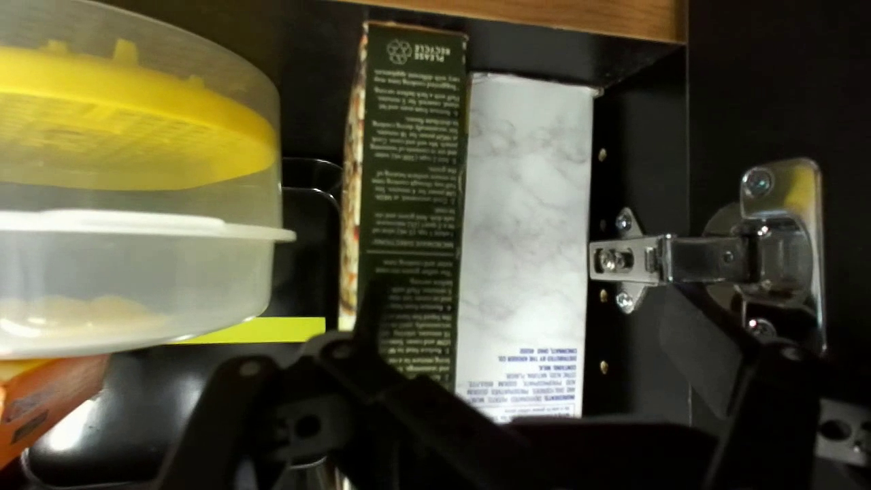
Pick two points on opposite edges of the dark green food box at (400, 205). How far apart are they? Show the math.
Real span ≈ 3.5 cm
Endpoints: (360, 204), (462, 207)
Apparent span = sqrt((462 - 360)^2 + (207 - 204)^2) = 102 px
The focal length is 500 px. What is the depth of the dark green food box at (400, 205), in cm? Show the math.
Distance = focal length * real span / apparent span = 500 * 3.5 / 102 = 17.2 cm
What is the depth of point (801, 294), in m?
0.13
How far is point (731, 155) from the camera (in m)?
0.15
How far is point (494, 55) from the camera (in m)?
0.19
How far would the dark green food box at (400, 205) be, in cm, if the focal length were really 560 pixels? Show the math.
Distance = focal length * real span / apparent span = 560 * 3.5 / 102 = 19.2 cm
